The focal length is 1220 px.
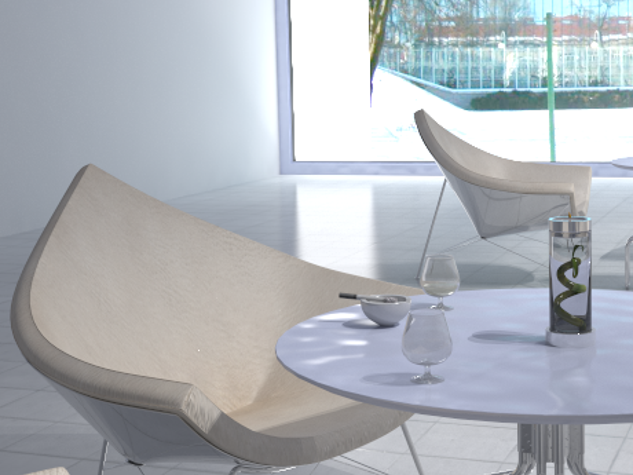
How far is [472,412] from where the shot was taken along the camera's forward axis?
4.83 feet

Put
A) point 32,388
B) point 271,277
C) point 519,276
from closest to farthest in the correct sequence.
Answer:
point 271,277 < point 32,388 < point 519,276

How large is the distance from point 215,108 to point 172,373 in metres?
7.46

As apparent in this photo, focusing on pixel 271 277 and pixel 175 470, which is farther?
pixel 175 470

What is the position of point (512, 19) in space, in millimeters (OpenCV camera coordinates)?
(1899, -2105, 11700)

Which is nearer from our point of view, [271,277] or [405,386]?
[405,386]

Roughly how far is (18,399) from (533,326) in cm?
213

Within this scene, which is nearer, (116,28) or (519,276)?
(519,276)

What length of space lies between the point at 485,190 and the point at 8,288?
7.20 feet

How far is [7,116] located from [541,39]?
19.7 ft

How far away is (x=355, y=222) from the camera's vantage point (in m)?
7.50

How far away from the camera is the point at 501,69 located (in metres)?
11.8

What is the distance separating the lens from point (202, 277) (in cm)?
265

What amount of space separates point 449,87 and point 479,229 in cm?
707

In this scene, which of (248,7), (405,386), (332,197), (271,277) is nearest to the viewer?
(405,386)

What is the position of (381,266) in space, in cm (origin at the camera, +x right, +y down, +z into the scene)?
(31, 14, 583)

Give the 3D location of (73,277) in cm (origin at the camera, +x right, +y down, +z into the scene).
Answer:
(-47, 8, 241)

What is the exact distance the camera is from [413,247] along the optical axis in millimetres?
6413

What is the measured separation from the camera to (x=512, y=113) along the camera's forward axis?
38.8 feet

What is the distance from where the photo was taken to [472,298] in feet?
7.13

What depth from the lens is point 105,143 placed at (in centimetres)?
833

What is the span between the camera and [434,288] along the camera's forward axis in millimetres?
2053

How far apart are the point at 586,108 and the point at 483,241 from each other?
5.43m
